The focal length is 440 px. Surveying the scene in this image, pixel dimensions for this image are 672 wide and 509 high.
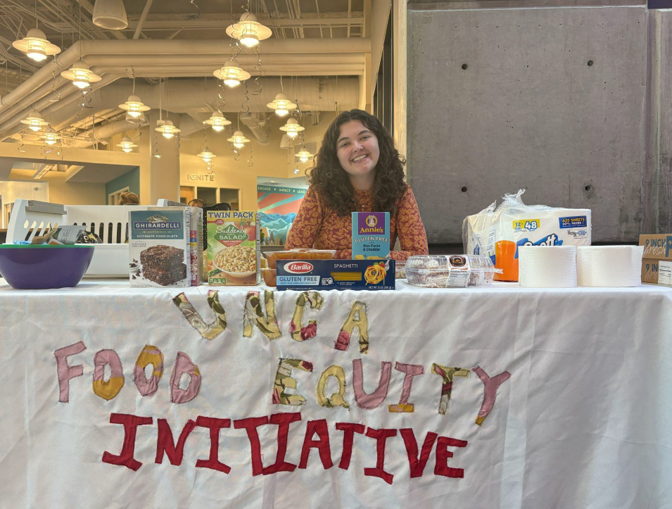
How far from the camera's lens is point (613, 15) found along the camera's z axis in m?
2.43

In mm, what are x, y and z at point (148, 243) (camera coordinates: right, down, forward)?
(-544, -32, 1255)

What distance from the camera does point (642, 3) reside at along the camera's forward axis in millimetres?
2423

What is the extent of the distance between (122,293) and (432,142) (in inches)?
75.5

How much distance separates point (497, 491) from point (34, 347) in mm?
1316

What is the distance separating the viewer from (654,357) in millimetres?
1183

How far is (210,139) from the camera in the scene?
12.9 metres

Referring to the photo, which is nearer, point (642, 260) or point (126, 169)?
point (642, 260)

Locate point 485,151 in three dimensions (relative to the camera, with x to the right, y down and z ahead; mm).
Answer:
(849, -589, 2508)

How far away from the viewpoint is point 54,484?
115 cm

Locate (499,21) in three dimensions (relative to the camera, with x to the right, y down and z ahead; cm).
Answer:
(91, -130, 247)

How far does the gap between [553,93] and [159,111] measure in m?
9.91

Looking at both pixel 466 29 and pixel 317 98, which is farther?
pixel 317 98

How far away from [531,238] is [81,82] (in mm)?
6196

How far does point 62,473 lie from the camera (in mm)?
1151

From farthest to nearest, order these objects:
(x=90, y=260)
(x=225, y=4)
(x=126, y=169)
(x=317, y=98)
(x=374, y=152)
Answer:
(x=126, y=169), (x=317, y=98), (x=225, y=4), (x=374, y=152), (x=90, y=260)

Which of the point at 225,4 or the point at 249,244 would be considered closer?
the point at 249,244

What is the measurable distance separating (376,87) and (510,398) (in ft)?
15.2

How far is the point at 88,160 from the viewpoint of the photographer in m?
11.8

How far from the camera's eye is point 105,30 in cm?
756

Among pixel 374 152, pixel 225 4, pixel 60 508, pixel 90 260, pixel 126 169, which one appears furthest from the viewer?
pixel 126 169

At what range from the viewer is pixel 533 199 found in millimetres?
2508

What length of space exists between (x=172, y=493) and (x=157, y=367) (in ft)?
1.10
